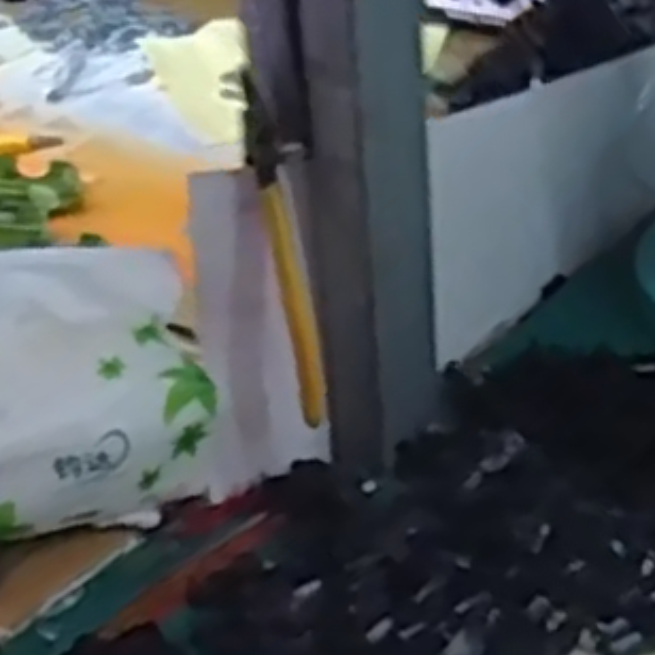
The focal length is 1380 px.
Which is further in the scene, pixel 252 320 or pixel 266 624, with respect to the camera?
pixel 252 320

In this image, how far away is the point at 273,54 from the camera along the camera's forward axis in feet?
1.915

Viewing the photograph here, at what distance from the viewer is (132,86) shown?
1139mm

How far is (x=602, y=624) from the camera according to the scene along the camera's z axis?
1.803 ft

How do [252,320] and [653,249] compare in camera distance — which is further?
[653,249]

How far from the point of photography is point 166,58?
3.826 ft

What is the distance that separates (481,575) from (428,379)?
0.123m

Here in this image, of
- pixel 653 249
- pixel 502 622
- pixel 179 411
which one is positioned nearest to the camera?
pixel 502 622

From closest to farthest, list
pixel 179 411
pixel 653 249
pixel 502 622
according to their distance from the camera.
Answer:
pixel 502 622, pixel 179 411, pixel 653 249

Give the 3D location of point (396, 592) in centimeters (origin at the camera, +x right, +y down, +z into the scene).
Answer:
(2.9, 11.0, 57.0)

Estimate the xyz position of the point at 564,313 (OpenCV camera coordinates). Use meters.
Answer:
(0.128, -0.007, 0.744)

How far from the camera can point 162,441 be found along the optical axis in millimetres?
615

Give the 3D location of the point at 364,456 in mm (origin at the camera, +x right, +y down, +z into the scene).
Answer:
(18, 61, 653)

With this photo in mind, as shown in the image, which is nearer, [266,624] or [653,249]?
[266,624]

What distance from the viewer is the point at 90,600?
596mm

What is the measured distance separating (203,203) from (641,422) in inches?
9.35

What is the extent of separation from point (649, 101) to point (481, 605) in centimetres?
37.1

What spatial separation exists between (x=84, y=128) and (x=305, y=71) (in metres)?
0.525

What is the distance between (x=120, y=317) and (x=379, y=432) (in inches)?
5.22

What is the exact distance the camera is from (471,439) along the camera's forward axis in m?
0.658

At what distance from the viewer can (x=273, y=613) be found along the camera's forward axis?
57.1cm

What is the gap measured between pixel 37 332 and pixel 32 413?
0.130 feet

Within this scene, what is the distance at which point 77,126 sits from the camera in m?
1.073
